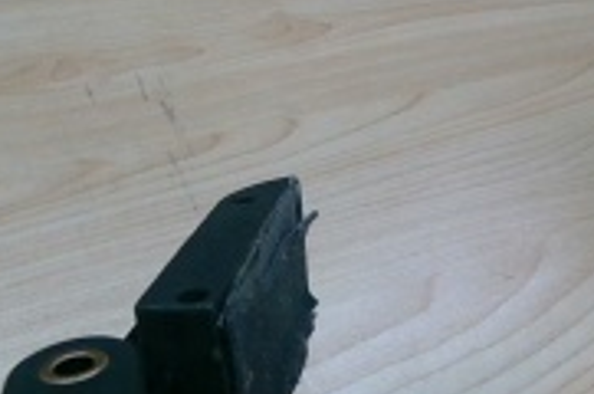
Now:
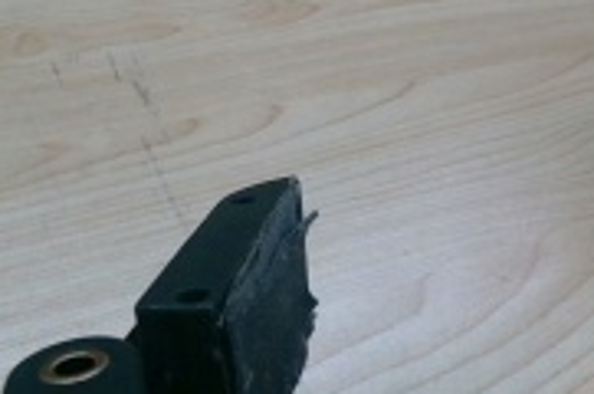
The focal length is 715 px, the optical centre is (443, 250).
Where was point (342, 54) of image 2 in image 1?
[354, 69]
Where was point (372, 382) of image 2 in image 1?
[383, 373]
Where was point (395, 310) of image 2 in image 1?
[405, 307]
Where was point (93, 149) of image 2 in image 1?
[124, 164]
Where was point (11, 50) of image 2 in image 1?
[48, 75]
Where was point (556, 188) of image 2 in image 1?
[558, 191]
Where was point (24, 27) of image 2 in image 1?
[60, 54]
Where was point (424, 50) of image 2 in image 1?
[432, 64]
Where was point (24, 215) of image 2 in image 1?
[63, 225]
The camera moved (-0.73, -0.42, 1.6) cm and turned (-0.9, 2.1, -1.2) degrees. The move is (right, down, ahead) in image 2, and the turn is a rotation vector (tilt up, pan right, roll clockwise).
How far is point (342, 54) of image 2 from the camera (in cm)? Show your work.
In image 1: (354, 69)
Lens distortion: small
With the camera's turn undone = (354, 69) rotated by (0.9, -2.1, 1.2) degrees = (331, 54)
Parallax in x = 331 - 342 = -11 px
Pixels from centre = 331 - 443 = -112 px
Depth = (focal length · move right - pixels from centre · move ahead) / parallax = (715 · (-0.73) - (-112) · 1.6) / (-11) = (-521.95 - (-179.2)) / (-11) = -342.75 / (-11) = 31.2 cm
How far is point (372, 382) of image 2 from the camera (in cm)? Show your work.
In image 1: (383, 373)
Lens distortion: small
With the camera's turn undone = (383, 373) rotated by (0.9, -2.1, 1.2) degrees = (354, 360)
Parallax in y = 360 - 382 = -22 px
Pixels from centre = 360 - 250 = 110 px
Depth = (focal length · move down - pixels from centre · move ahead) / parallax = (715 · (-0.42) - 110 · 1.6) / (-22) = (-300.3 - 176) / (-22) = -476.3 / (-22) = 21.7 cm
